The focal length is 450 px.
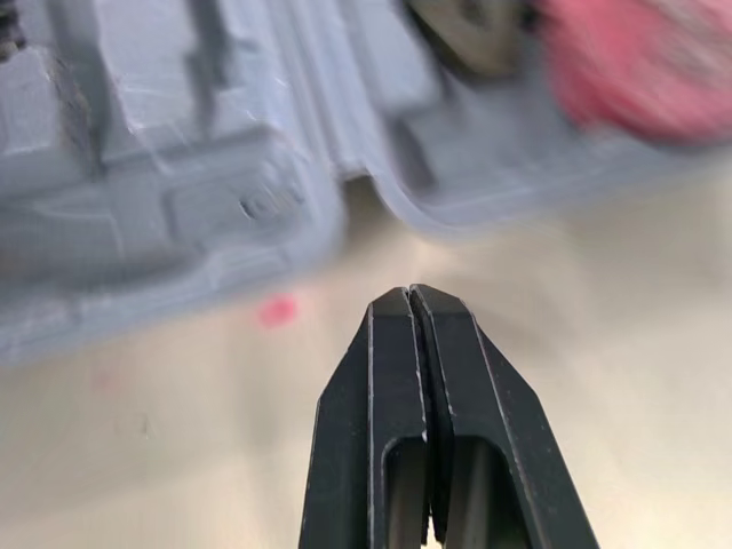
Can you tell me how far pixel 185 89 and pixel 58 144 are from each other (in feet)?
0.102

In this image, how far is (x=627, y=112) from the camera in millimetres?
112

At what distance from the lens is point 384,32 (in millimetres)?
111

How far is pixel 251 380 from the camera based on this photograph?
0.111 metres

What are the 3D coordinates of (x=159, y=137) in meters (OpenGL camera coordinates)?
(-0.050, 0.031, -0.106)

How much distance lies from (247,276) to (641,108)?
0.104 m

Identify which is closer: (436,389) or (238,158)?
(436,389)

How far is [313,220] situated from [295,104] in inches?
1.11

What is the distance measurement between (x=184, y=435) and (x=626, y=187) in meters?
0.130

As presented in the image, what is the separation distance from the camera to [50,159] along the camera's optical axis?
0.101 metres

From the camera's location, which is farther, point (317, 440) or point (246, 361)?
point (246, 361)

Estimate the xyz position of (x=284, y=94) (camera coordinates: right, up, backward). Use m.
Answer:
(-0.020, 0.041, -0.105)

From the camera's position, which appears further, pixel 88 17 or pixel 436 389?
pixel 88 17

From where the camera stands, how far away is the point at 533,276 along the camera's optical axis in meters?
0.121

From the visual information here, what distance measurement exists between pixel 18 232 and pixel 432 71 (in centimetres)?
10.5

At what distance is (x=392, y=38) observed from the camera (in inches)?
4.40

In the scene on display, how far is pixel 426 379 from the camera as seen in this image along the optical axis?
0.066m

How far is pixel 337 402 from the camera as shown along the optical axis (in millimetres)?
63

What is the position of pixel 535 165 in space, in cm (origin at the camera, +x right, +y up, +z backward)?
(4.2, 2.6, -11.3)

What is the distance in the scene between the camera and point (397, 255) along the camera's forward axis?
0.381 ft

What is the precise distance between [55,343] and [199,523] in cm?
5.3
